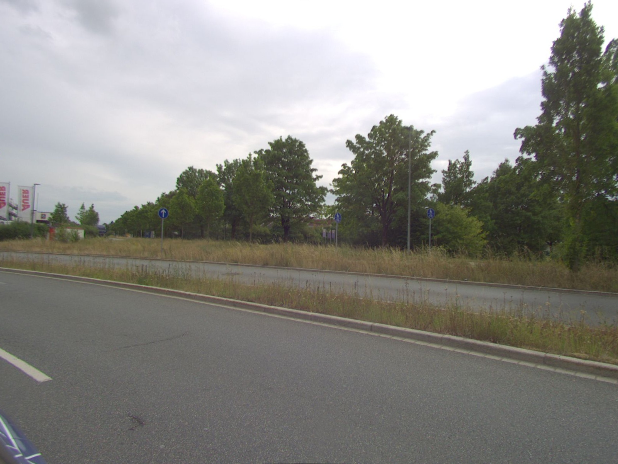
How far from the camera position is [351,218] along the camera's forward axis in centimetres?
3235

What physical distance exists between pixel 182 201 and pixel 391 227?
105ft

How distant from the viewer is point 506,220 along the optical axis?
4135 cm

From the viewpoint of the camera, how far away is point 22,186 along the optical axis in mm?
49416

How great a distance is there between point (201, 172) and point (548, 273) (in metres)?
62.7

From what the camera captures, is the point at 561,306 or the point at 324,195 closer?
the point at 561,306

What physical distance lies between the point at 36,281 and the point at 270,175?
2708 centimetres

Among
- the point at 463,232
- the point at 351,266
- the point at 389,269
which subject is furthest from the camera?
the point at 463,232

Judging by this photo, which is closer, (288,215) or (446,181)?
(288,215)

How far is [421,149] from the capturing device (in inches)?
1067

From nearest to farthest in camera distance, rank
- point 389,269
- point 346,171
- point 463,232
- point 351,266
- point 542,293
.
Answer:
point 542,293, point 389,269, point 351,266, point 463,232, point 346,171

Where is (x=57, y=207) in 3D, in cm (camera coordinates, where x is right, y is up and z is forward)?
(-3555, 334, 5433)

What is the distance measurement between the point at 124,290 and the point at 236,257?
9541 mm

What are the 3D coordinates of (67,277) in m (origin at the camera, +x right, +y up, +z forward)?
(-7.50, -1.38, 11.92)

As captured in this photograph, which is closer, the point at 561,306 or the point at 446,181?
the point at 561,306

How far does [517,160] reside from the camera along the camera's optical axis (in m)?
17.5

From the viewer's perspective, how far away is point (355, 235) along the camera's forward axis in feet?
102

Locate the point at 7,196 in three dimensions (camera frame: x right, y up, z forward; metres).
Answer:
(-36.65, 4.20, 46.70)

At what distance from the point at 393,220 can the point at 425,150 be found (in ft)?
17.6

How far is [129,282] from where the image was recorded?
10853mm

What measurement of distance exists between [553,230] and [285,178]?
31.5m

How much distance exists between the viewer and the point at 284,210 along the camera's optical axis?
36.7 meters

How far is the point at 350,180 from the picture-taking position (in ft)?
98.2
